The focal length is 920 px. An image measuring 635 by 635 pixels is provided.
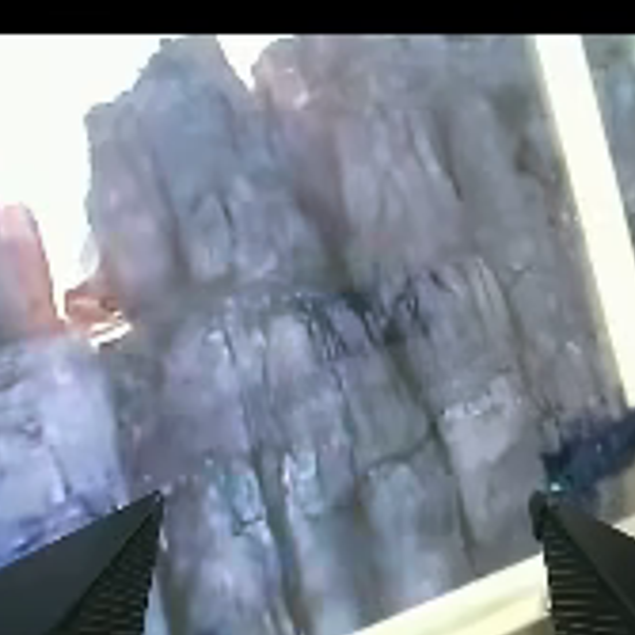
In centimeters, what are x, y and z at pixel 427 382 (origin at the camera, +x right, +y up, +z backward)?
(4.8, -2.8, -39.4)

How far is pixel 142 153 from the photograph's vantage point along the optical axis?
1.174 feet

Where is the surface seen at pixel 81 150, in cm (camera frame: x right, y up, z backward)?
(-8.9, 6.3, -34.9)

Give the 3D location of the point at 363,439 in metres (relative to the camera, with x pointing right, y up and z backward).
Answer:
(0.019, -0.051, -0.378)

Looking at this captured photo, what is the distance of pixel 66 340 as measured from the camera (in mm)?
336

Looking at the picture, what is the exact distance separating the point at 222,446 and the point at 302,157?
0.125 meters

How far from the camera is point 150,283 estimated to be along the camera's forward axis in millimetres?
351

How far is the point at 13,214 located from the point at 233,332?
0.093 m

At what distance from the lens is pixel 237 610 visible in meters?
0.349

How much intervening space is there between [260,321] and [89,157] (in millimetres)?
90

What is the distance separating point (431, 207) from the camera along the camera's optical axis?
40.6 cm

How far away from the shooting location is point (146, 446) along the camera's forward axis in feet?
1.122

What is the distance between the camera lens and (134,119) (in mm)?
358

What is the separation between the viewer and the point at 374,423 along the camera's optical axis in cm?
38.1

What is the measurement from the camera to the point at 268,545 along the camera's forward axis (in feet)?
1.170

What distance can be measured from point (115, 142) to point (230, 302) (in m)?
0.075

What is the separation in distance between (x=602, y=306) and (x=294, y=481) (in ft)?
0.578

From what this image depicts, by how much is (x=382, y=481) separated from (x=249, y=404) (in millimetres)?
67
